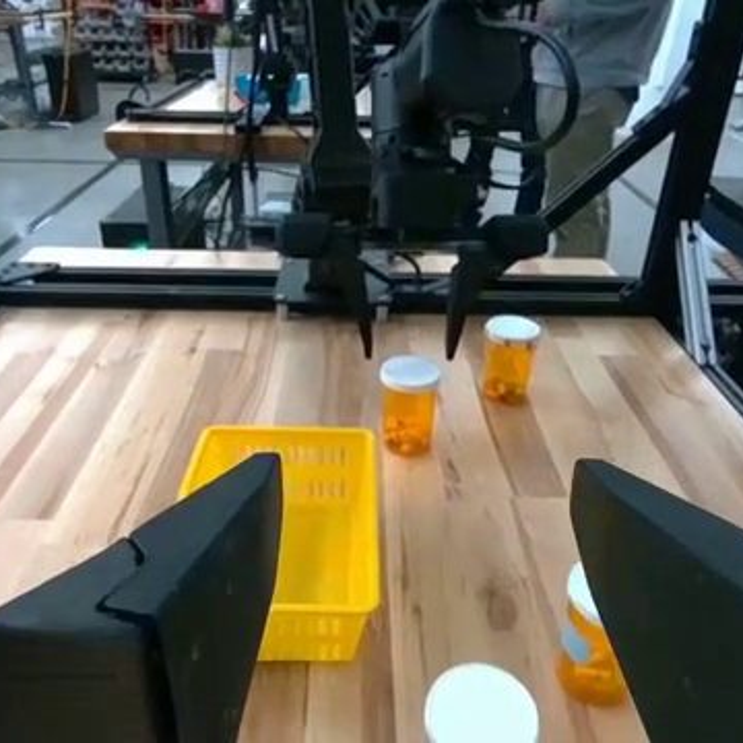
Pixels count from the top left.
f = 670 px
**If a cord tied at the lens exactly reached the round white cap at pixel 479,700, would it be too short for the pill bottle at pixel 409,374?**
yes

**Measuring distance in pixels from the image's bottom edge, which of the pill bottle at pixel 409,374 or the round white cap at pixel 479,700 is closer?**
the round white cap

